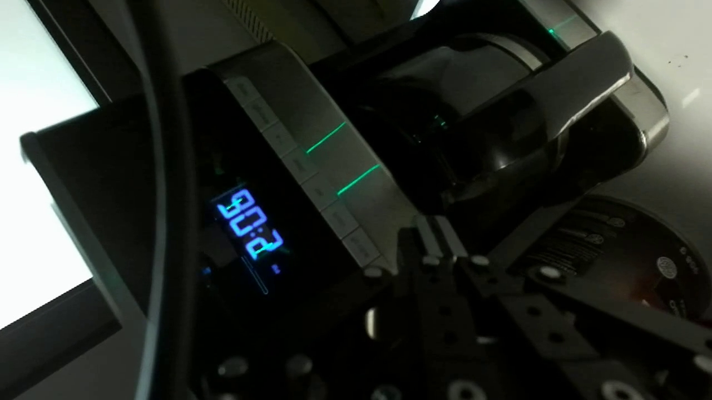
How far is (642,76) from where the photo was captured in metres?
0.30

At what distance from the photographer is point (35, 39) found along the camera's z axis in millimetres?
638

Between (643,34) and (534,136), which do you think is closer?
(534,136)

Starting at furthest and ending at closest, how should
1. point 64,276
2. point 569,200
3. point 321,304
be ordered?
point 64,276 → point 569,200 → point 321,304

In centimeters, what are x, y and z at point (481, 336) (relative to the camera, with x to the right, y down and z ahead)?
(3.3, 3.6, 10.8)

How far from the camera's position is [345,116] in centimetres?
21.7

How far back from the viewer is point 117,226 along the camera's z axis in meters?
0.17

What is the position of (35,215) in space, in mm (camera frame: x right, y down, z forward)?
(-417, 18, 529)

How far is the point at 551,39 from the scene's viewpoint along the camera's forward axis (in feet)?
0.96

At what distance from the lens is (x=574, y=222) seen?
332mm

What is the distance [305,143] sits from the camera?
20.3 cm

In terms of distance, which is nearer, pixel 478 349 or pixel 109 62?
pixel 478 349

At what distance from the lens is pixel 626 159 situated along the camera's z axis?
0.946ft

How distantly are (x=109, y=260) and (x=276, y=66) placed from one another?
4.91 inches

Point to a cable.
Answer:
[172,222]

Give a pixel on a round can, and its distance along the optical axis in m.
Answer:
(617,255), 0.307 m

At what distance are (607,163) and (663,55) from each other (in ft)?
0.27

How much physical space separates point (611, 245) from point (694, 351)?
25.3 centimetres

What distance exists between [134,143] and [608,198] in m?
0.36
